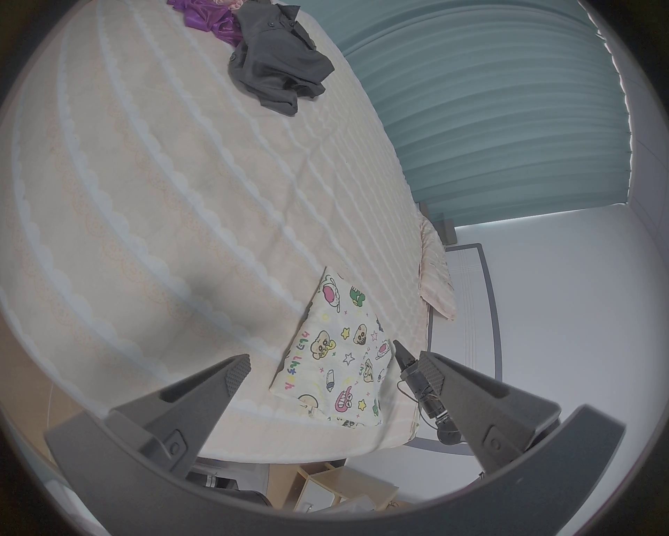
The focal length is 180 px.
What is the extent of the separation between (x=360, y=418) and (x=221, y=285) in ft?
1.11

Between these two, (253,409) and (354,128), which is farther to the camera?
(354,128)

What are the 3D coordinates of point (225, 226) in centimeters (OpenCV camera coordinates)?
(-12.5, -4.8, 18.9)

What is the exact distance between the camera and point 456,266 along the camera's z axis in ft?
4.13

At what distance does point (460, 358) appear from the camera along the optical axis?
0.85 meters

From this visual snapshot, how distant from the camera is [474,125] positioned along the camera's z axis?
85.5cm

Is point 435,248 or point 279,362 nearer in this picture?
point 279,362

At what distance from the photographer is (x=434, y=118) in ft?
3.10

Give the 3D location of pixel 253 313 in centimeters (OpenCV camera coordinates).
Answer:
(-9.7, 5.5, 20.7)

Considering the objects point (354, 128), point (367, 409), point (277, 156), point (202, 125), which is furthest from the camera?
point (354, 128)

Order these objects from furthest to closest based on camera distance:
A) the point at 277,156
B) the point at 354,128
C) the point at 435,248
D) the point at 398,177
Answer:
the point at 435,248 → the point at 398,177 → the point at 354,128 → the point at 277,156

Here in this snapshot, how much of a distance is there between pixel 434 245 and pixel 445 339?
62.4cm

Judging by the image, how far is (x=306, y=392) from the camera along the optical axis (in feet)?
0.67

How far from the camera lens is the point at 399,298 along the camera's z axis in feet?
2.08

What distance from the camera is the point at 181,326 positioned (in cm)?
13.9

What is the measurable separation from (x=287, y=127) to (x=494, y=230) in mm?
1827

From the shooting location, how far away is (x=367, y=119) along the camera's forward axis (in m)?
0.68

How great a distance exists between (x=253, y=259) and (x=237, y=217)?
2.22 inches

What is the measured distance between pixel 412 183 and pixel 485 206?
74.6 cm

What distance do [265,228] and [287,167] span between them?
12.2cm

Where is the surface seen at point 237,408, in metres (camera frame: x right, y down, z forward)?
(-0.113, 0.165, 0.163)

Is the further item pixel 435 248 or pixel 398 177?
pixel 435 248

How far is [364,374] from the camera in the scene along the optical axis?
0.32 metres
